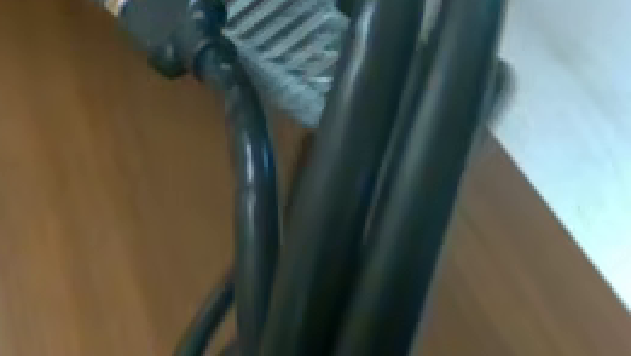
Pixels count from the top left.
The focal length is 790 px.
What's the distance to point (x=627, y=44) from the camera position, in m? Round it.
Looks like 0.70 m.
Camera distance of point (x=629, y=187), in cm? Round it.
About 70 cm from the camera.
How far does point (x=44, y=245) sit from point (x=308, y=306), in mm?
About 520 mm.
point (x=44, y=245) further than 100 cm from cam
No
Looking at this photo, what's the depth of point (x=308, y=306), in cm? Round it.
Estimated at 8 cm.
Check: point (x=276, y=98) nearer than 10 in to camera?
Yes
